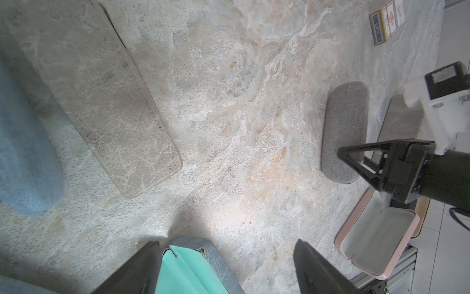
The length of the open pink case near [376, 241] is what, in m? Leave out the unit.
0.159
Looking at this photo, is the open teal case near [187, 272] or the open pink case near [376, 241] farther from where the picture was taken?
open pink case
